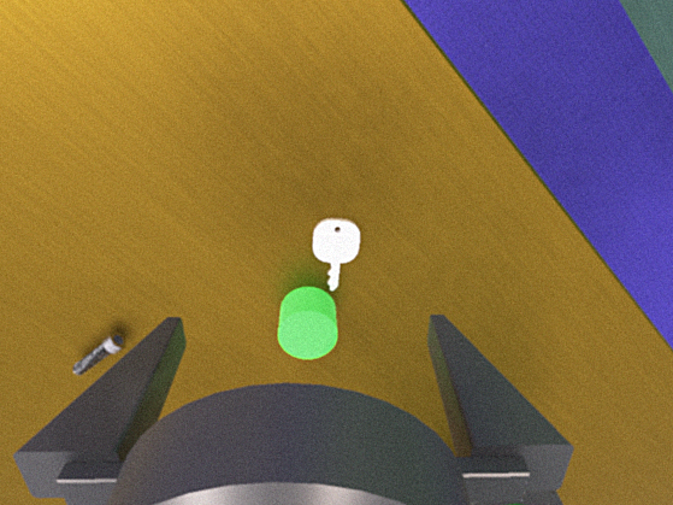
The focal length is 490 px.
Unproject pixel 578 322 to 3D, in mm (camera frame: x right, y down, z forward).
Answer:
(155, 45, 313)

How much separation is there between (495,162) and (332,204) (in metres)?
0.090

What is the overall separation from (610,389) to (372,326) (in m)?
0.179

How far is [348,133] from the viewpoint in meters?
0.252

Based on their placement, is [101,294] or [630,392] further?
[630,392]

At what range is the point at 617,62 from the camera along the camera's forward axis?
902mm

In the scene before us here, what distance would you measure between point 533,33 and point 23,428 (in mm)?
932

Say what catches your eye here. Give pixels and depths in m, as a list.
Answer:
- bolt [100,352]: 0.296 m
- cylinder [307,323]: 0.274 m
- key [336,245]: 0.277 m

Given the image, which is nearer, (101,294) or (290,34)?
(290,34)

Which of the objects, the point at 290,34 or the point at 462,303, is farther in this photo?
the point at 462,303

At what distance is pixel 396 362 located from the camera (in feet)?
1.055

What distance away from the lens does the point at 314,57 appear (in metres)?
0.235

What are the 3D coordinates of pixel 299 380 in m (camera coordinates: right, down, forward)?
(-0.025, 0.084, 0.325)

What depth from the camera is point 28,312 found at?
0.960ft

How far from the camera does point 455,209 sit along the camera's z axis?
0.273 metres

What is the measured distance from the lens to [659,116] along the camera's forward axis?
0.952 meters

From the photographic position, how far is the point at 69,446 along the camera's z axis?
128 mm

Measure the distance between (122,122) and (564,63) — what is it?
2.904ft
